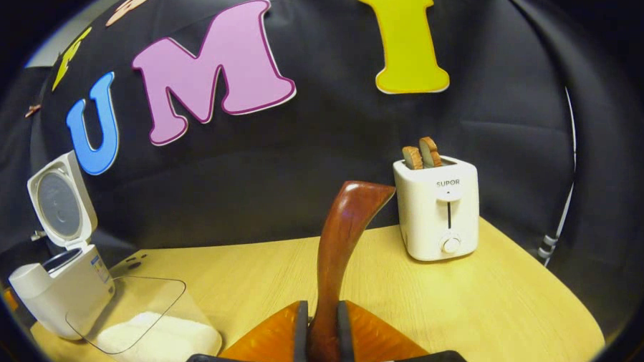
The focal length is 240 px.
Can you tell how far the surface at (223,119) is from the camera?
440 millimetres.
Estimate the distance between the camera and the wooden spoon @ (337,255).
111 millimetres.
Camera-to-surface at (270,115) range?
439 millimetres.
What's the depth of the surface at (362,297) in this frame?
275 millimetres.
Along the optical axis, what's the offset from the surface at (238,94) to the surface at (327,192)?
96 millimetres.
